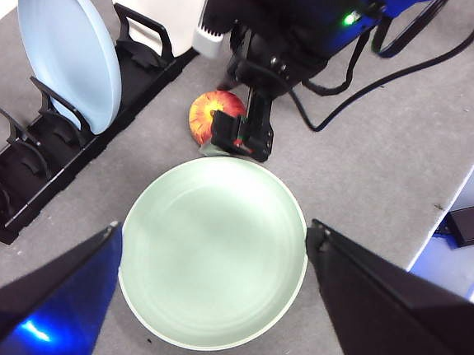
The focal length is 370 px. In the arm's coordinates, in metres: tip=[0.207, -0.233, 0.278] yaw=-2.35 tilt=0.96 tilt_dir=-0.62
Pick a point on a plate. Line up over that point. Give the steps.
Plate: pixel (213, 270)
Going straight down, the gripper lands at: (279, 341)
Offset right in the image ≈ -0.063 m
Offset up in the image ≈ 0.068 m
Image right, in the arm's axes = (cos(yaw), sin(yaw)) = (cos(-2.35), sin(-2.35)) = (-0.703, -0.711)
Image up, in the arm's axes = (-sin(yaw), cos(yaw)) = (0.711, -0.703)
Move = offset right · image right + offset up · image up = -0.063 · (-0.703, -0.711) + 0.068 · (0.711, -0.703) = (0.093, -0.003) m
Target = tip + move = (0.207, -0.233) + (0.093, -0.003) = (0.300, -0.236) m
Length of the move = √(0.093² + (-0.003)²) = 0.093 m
Lined up to begin with (within 0.02 m)? 0.093 ≥ 0.02, so no
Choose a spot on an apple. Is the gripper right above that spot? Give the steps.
Apple: pixel (218, 100)
Going straight down, the gripper lands at: (279, 341)
Offset right in the image ≈ -0.040 m
Offset up in the image ≈ 0.243 m
Image right, in the arm's axes = (cos(yaw), sin(yaw)) = (cos(-2.35), sin(-2.35)) = (-0.703, -0.711)
Image up, in the arm's axes = (-sin(yaw), cos(yaw)) = (0.711, -0.703)
Move = offset right · image right + offset up · image up = -0.040 · (-0.703, -0.711) + 0.243 · (0.711, -0.703) = (0.201, -0.142) m
Target = tip + move = (0.207, -0.233) + (0.201, -0.142) = (0.408, -0.375) m
Length of the move = √(0.201² + (-0.142)²) = 0.246 m
Lined up (within 0.02 m)? 0.246 ≥ 0.02, so no
